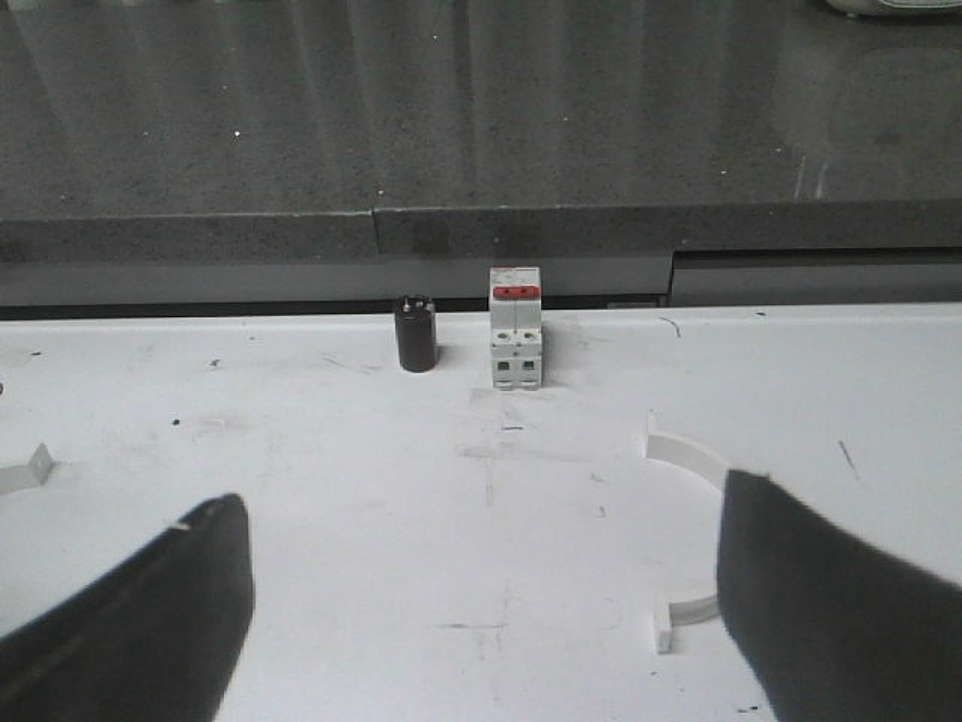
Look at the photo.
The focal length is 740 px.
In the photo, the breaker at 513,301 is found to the right of the gripper.
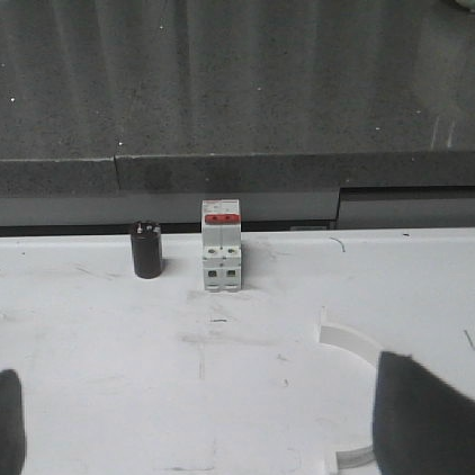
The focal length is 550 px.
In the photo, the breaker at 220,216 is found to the right of the gripper.
